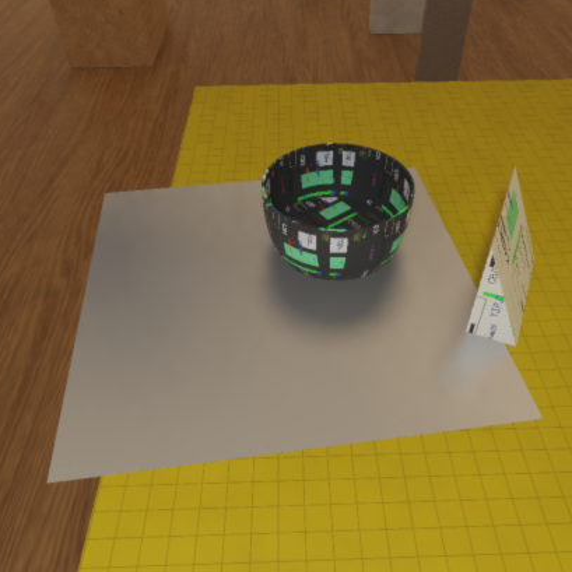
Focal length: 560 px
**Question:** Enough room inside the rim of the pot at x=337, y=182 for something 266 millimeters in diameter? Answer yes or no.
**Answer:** No

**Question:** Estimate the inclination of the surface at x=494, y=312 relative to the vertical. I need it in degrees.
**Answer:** 0°

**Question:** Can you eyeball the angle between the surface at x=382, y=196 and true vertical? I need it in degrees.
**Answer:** 11°

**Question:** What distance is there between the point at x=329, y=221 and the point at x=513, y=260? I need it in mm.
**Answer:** 205 millimeters

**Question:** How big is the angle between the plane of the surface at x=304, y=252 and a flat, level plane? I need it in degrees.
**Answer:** 84°

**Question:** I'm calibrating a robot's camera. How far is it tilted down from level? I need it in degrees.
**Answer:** 45°

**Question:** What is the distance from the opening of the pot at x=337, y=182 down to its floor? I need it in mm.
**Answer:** 66 millimeters

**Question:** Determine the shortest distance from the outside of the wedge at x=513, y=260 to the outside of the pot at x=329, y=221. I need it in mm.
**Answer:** 83 millimeters

